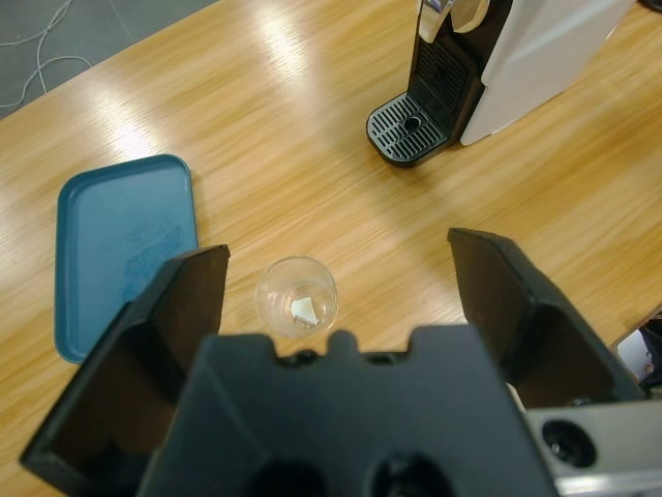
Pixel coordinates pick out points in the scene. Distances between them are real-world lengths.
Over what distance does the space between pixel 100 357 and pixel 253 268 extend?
0.988ft

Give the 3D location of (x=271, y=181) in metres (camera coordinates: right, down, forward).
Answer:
(-0.084, -0.109, 0.387)

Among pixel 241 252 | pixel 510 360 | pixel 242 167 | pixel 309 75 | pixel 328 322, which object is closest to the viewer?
pixel 510 360

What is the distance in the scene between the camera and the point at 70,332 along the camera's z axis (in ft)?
1.153

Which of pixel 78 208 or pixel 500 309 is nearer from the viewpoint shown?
pixel 500 309

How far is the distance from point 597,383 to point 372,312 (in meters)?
0.282

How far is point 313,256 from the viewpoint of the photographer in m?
0.361

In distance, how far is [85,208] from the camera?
1.280 feet

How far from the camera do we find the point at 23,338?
35.3cm

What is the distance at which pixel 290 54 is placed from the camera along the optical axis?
0.435 meters

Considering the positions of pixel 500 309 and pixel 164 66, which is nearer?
pixel 500 309

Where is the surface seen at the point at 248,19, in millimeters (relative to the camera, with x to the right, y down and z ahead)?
(-133, -372, 454)

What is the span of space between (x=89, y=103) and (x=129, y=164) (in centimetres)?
14.1

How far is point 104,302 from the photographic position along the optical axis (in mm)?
359

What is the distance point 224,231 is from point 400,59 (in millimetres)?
334

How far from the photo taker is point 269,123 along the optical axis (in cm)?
40.8

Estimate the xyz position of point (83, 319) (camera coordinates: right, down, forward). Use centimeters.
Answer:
(-29.7, 5.9, 35.5)

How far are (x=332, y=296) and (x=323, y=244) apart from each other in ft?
0.225

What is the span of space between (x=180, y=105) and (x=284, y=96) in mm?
146

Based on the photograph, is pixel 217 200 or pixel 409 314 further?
pixel 217 200

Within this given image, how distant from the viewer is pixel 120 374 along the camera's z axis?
0.068 meters

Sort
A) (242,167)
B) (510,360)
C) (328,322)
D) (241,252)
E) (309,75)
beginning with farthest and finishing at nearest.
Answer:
(309,75), (242,167), (241,252), (328,322), (510,360)

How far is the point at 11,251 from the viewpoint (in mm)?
382
